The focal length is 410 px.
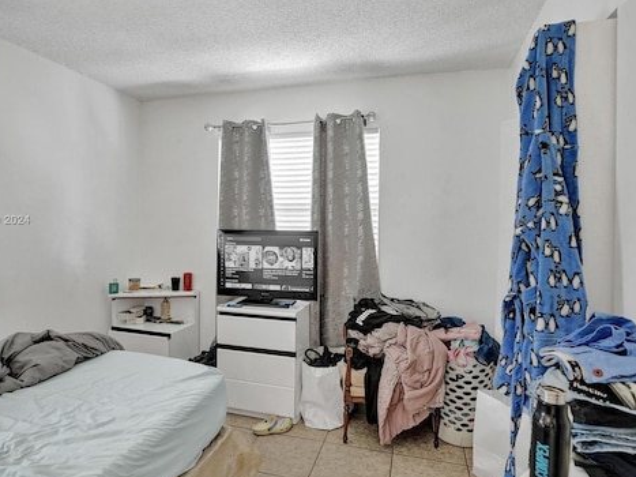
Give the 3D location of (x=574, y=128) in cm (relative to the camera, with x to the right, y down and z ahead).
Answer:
(85, -37, 143)

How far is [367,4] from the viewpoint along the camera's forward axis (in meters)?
2.22

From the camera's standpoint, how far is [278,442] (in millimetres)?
2786

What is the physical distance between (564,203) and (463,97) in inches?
84.6

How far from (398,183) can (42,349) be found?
2661 mm

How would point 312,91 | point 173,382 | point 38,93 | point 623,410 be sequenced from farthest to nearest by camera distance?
point 312,91 → point 38,93 → point 173,382 → point 623,410

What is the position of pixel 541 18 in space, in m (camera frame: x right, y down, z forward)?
(1.23, -1.22, 2.33)

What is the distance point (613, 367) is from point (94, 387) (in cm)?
197

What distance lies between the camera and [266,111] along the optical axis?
11.8 feet

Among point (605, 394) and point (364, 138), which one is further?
point (364, 138)

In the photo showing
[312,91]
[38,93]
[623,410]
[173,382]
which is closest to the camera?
[623,410]

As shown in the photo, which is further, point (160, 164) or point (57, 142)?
point (160, 164)

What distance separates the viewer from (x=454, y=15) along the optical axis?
2.39 m

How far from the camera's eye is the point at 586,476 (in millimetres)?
1018

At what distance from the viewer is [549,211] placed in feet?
4.52

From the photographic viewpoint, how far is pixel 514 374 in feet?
5.05

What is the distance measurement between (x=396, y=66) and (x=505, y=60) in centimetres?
77

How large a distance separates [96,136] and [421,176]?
2742 millimetres

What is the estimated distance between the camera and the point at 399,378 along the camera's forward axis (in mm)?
2724

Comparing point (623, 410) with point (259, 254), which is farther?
point (259, 254)

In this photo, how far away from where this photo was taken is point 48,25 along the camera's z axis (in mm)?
2363

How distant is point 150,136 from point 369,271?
8.10 feet

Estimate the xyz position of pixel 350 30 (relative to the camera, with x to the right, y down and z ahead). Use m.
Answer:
(0.20, -1.28, 2.52)
